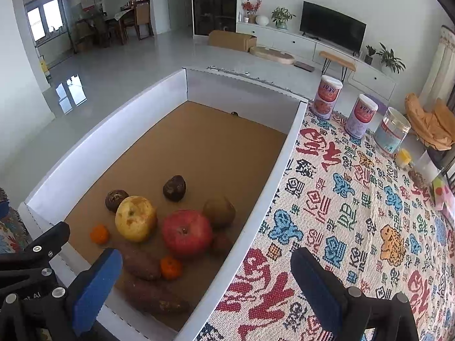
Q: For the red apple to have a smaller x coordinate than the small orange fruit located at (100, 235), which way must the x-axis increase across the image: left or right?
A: Left.
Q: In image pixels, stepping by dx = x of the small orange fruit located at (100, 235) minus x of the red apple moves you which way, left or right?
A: Left.
